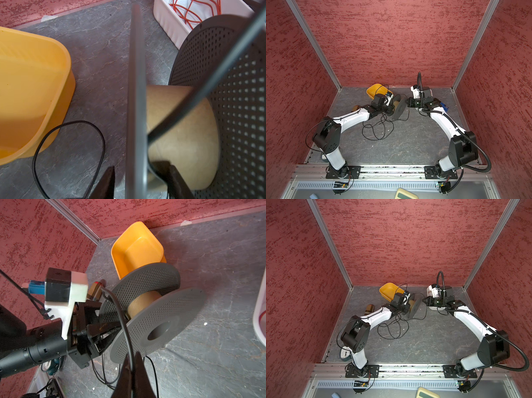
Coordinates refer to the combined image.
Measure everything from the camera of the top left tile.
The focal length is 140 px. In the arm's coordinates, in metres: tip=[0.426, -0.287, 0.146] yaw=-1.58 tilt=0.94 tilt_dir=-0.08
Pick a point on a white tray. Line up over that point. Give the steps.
White tray: at (177, 0)
Where the gripper would land: (139, 175)
Error right in the picture ≈ 0.103 m
Error up in the picture ≈ 0.350 m
Picture right, in the arm's axes = (cos(yaw), sin(yaw)) = (cos(-1.58), sin(-1.58)) = (-0.009, -1.000)
Picture up, in the arm's axes = (-sin(yaw), cos(yaw)) = (1.000, -0.009)
Move = error right × picture right + error up × picture up = 0.103 × (-0.009, -1.000) + 0.350 × (1.000, -0.009) = (0.349, -0.106) m
New position = tip + move = (0.426, -0.287) + (0.349, -0.106) = (0.775, -0.393) m
Distance to move = √(0.349² + (-0.106)²) = 0.365 m
Lined up before the move (within 0.02 m)? 0.365 ≥ 0.02, so no
